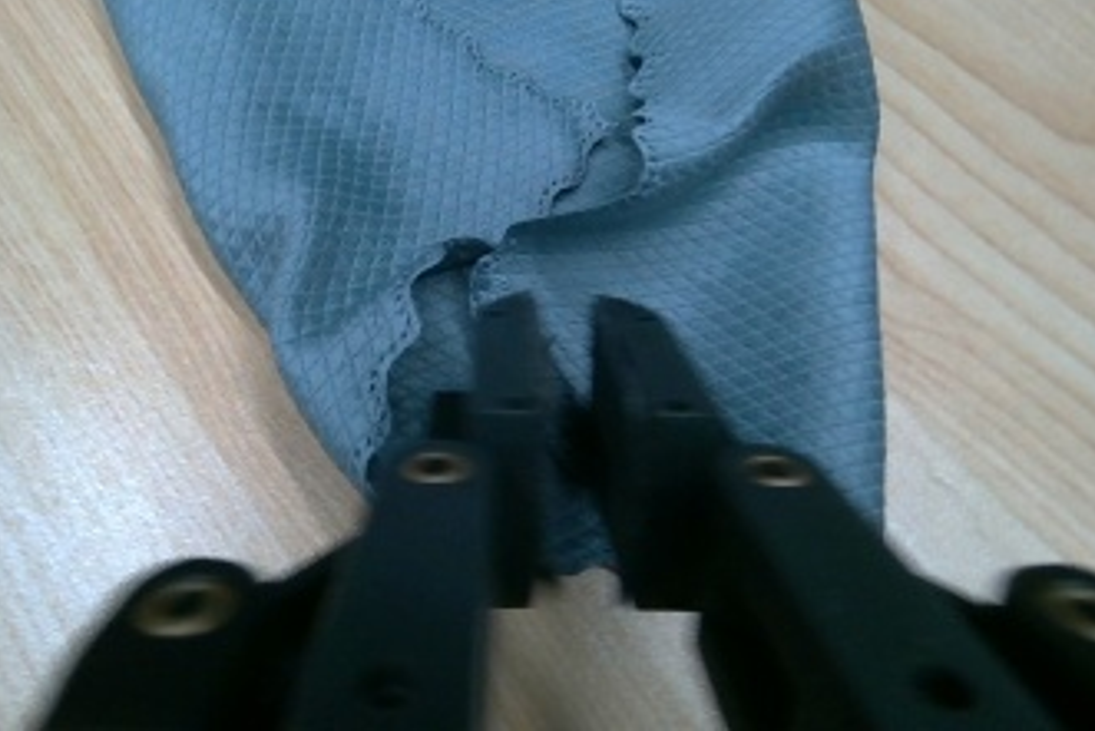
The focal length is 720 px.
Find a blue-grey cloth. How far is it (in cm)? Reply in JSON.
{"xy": [478, 117], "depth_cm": 11.9}
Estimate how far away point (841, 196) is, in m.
0.110
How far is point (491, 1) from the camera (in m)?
0.135
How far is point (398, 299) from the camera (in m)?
0.100
